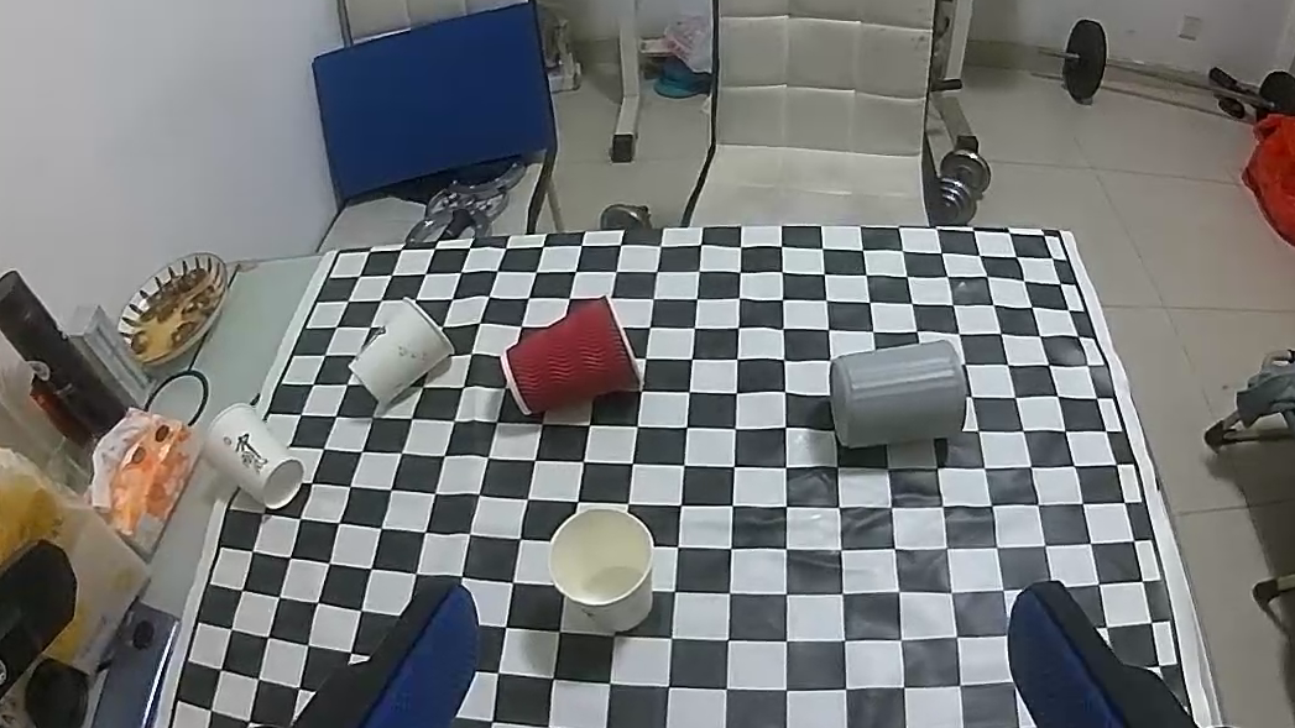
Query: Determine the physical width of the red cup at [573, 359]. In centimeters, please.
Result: My estimate is 7.8 cm.
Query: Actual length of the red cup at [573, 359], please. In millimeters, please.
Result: 116 mm or so.
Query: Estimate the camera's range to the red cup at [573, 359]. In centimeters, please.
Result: Maybe 65.4 cm.
